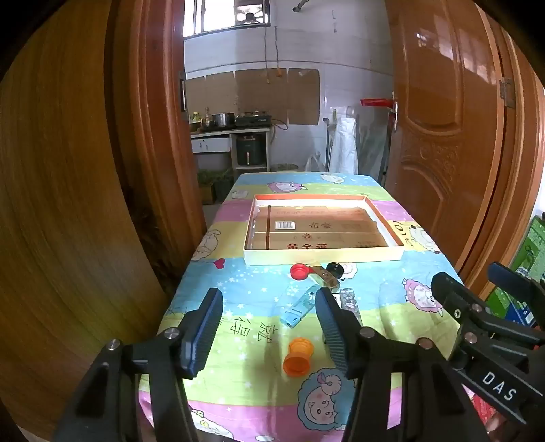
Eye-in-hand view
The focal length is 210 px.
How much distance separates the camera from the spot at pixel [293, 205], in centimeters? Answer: About 53.0 centimeters from the camera.
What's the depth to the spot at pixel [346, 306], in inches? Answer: Somewhere near 10.1 inches.
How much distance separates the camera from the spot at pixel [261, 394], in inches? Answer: Around 7.0 inches.
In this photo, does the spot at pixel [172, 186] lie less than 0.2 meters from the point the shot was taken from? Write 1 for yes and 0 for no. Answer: 0
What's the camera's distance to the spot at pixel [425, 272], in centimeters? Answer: Roughly 31.4 centimeters.
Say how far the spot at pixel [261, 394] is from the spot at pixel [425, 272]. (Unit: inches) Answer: I get 13.8 inches.
